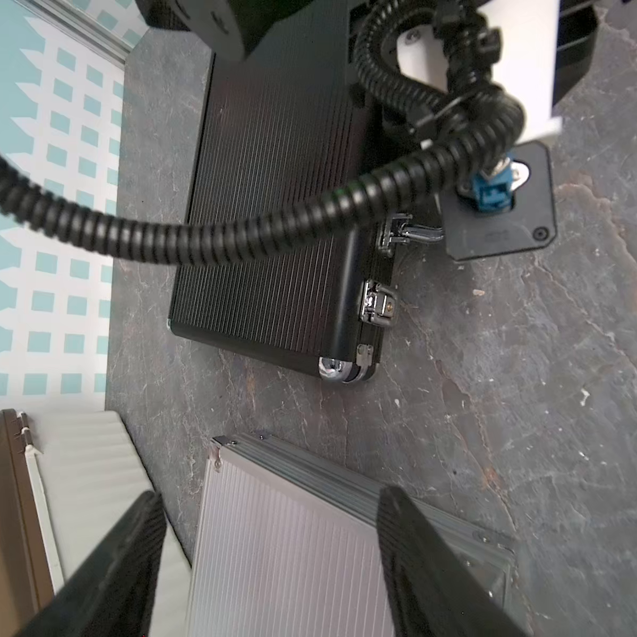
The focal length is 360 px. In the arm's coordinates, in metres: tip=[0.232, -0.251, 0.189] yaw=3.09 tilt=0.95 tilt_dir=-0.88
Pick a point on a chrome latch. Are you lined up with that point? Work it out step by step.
Chrome latch: pixel (378, 308)
Spot straight below the gripper: (468, 431)
Offset right in the picture: about -0.037 m
Offset up in the picture: about 0.073 m
Picture right, in the arm's axes = (cos(yaw), sin(yaw)) = (cos(3.09), sin(3.09)) = (-0.999, 0.052)
Picture up, in the arm's axes = (-sin(yaw), cos(yaw)) = (-0.052, -0.999)
Move = offset right * picture right + offset up * picture up = -0.037 * (-0.999, 0.052) + 0.073 * (-0.052, -0.999) = (0.033, -0.075) m
New position = tip + move = (0.232, -0.251) + (0.033, -0.075) = (0.265, -0.326) m
Length of the move = sqrt(0.033^2 + (-0.075)^2) = 0.082 m
Lined up (within 0.02 m)? 0.082 >= 0.02, so no
